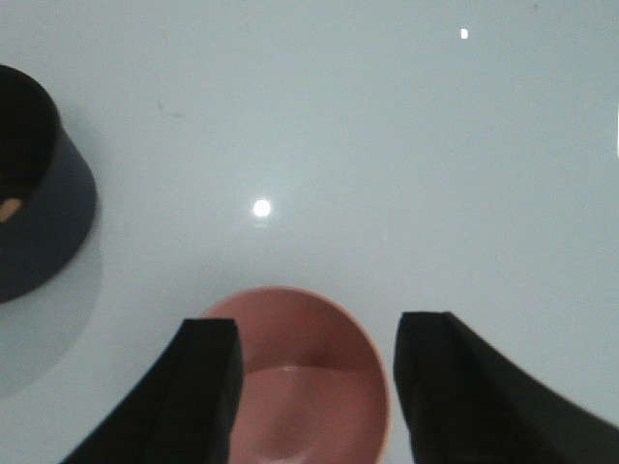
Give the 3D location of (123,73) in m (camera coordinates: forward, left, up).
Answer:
(0.496, 0.190, 0.152)

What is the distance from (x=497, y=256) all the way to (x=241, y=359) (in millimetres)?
332

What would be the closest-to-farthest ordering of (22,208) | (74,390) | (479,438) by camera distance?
(479,438)
(22,208)
(74,390)

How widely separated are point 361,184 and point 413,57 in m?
0.178

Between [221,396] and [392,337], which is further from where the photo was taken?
[392,337]

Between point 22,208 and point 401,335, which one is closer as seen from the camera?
point 401,335

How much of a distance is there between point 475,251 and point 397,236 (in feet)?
0.210

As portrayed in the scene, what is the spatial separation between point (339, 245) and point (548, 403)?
32.2cm

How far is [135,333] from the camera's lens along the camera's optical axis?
1.170ft

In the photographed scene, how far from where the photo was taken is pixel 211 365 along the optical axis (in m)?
0.092

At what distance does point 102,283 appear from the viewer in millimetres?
376

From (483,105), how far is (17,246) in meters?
0.422

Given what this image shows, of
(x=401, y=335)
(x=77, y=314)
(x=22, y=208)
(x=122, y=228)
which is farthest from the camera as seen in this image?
(x=122, y=228)

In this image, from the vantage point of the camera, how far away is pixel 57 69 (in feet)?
1.634

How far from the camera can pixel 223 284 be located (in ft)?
1.239

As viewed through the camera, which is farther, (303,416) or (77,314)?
(77,314)

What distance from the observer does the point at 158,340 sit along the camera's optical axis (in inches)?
13.93

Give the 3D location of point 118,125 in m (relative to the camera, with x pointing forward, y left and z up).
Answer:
(0.460, 0.181, 0.092)

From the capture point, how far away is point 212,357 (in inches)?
3.73

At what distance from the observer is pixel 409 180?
1.417ft

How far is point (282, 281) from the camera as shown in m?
0.380

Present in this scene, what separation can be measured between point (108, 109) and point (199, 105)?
8.8 cm

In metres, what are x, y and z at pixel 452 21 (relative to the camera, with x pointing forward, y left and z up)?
(0.542, -0.164, 0.225)
